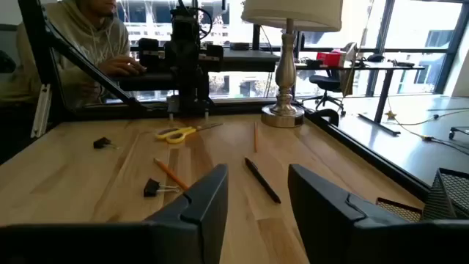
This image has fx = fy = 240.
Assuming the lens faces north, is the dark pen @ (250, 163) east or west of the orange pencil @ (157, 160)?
east
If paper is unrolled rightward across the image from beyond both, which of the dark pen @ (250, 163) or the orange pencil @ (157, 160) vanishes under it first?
the orange pencil
